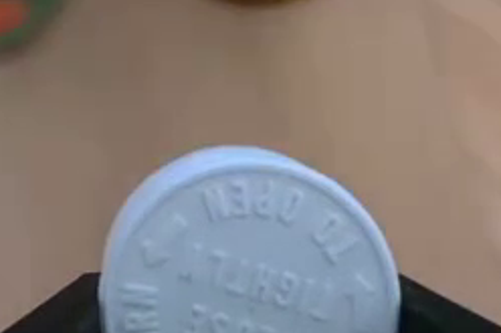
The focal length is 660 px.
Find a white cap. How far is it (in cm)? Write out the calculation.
Pixel: (247, 289)
Edge pixels: (102, 302), (398, 302)
Size in the image = 398 - 102 = 296 px
Actual size ≈ 4.2 cm
Distance = focal length * actual size / size in the image = 660 * 4.2 / 296 = 9.4 cm
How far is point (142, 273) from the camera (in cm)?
9.0
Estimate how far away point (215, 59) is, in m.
0.224
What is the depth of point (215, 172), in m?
0.091
